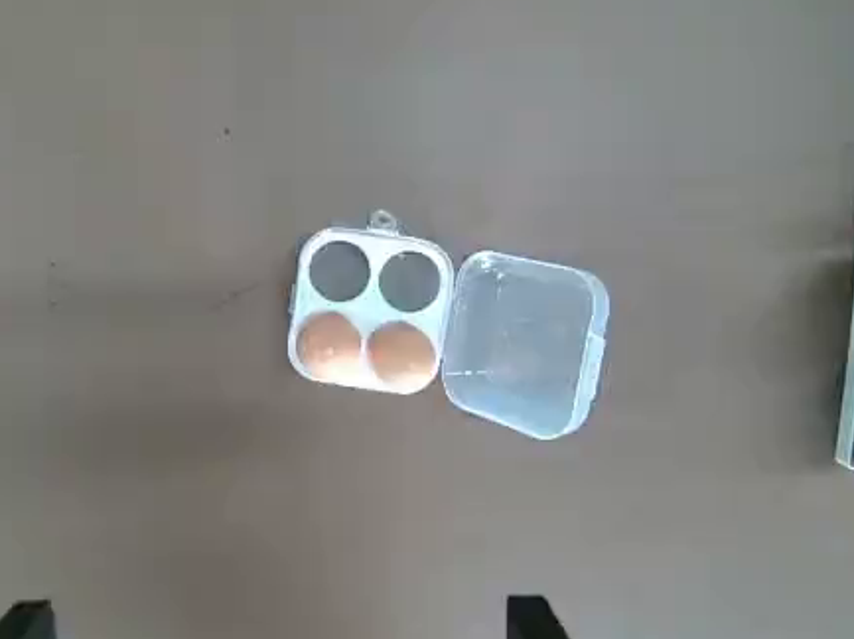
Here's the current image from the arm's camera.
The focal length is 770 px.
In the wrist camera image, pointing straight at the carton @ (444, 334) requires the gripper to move up.
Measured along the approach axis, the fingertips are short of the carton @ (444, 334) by thirty-five centimetres.
